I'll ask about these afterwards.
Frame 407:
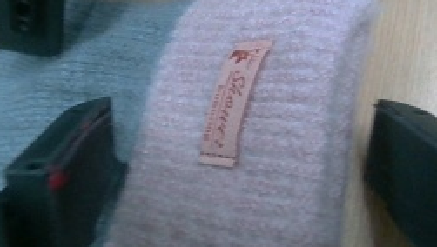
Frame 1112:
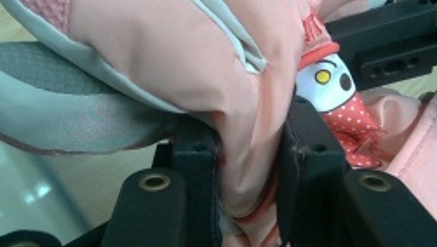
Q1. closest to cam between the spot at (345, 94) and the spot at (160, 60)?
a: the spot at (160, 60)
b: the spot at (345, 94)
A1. a: the spot at (160, 60)

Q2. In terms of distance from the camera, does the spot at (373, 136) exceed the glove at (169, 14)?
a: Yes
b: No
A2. a: Yes

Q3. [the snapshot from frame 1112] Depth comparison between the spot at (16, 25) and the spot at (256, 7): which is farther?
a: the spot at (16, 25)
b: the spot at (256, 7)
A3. a: the spot at (16, 25)

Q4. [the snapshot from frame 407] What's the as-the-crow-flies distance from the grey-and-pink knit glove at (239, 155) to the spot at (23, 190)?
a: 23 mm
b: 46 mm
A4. b: 46 mm

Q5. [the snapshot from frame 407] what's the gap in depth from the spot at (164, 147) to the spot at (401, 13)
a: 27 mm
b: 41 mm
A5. a: 27 mm

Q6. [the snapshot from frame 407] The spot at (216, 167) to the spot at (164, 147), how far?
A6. 16 mm.

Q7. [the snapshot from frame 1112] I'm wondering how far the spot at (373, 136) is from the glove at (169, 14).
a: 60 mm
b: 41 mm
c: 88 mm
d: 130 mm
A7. a: 60 mm

